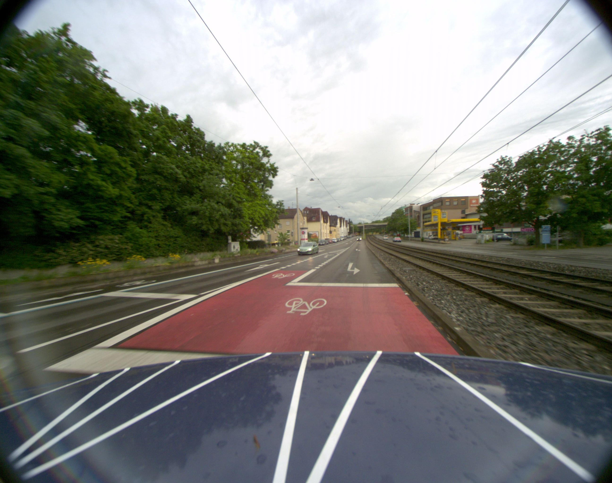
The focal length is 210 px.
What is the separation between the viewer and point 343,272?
1075cm

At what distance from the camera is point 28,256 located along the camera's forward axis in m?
10.00

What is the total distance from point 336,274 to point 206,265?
9842mm

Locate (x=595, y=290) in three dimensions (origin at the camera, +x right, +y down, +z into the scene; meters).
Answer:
(9.49, 1.53, 7.06)

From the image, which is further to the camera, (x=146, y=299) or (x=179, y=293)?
(x=179, y=293)

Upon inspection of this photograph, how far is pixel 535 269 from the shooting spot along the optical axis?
408 inches

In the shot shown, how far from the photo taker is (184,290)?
7.90 metres

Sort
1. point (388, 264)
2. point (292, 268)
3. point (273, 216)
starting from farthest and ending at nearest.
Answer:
point (273, 216) → point (292, 268) → point (388, 264)

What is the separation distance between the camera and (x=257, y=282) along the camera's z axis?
9.12m

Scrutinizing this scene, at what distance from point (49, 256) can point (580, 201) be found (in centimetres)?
4022

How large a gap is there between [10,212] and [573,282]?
20733mm

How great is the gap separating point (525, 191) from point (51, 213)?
125 feet

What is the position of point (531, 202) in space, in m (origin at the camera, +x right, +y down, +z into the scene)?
(25.69, -4.79, 24.66)

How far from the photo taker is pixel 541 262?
1195 centimetres

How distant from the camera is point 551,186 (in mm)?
23269

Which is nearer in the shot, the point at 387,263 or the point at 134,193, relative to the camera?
the point at 387,263

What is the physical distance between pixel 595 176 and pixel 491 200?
788 centimetres

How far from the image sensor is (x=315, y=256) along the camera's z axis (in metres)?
21.3

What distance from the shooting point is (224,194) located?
19.7 meters

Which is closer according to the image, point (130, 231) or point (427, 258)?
point (130, 231)

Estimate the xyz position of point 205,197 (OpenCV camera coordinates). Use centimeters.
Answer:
(-945, -425, 1990)

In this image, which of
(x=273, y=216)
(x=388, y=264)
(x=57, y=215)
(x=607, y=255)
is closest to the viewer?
(x=57, y=215)

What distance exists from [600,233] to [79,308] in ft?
157
